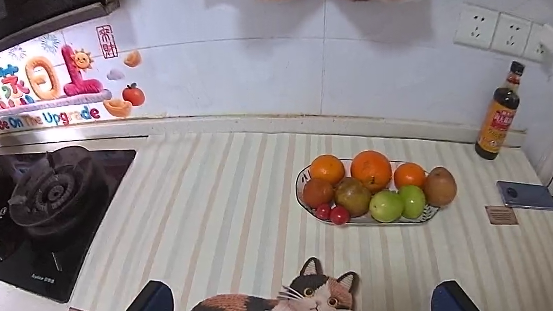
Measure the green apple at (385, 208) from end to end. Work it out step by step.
Actual size ≈ 5.4 cm
Opposite edges: (382, 222), (391, 191)
Size in pixels = √((391 - 382)² + (222 - 191)²) = 32 px
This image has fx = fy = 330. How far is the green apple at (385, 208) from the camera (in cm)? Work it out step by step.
Distance from the camera = focal length · actual size / size in pixels = 330 · 5.4 / 32 = 55.7 cm
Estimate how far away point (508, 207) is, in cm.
58.8
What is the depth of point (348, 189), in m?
0.533
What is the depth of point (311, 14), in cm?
54.1
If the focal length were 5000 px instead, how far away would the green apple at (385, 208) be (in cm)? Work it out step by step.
Distance from the camera = focal length · actual size / size in pixels = 5000 · 5.4 / 32 = 843.8 cm
